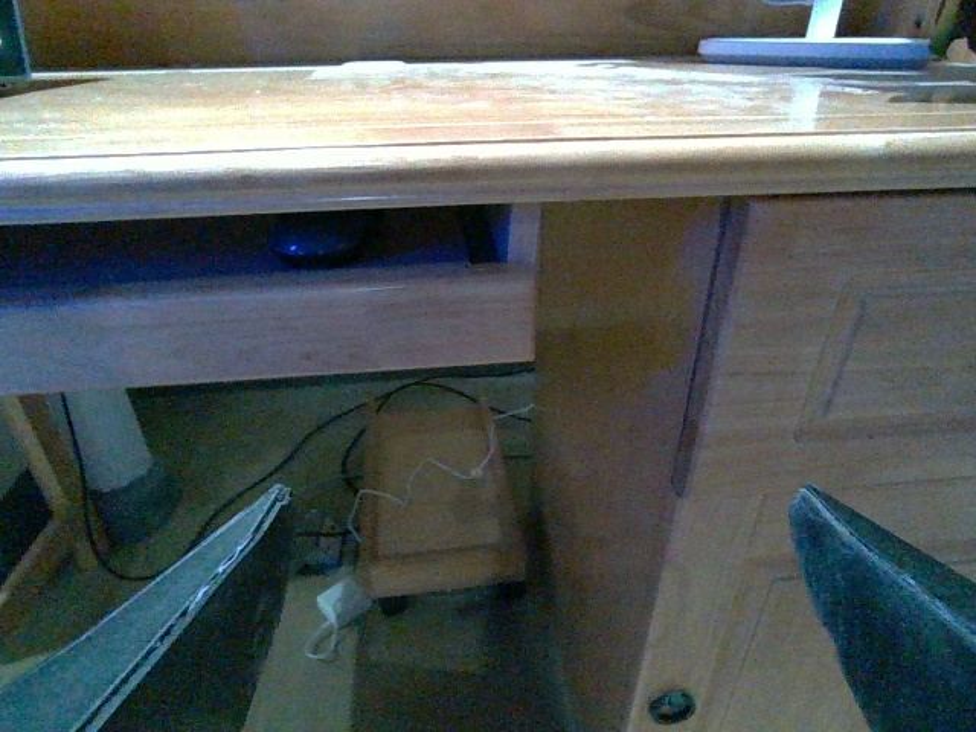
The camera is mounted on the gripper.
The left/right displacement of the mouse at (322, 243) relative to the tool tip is nine centimetres to the left.
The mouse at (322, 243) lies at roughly thirty centimetres from the camera.
